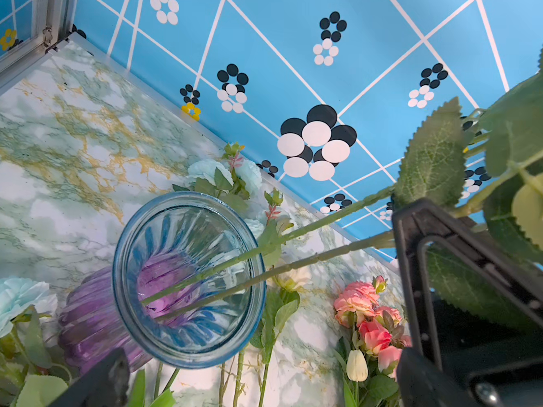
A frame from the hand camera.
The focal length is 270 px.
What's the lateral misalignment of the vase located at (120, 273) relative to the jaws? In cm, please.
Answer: left 7.2cm
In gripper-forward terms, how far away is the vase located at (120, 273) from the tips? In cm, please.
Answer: 5.1cm
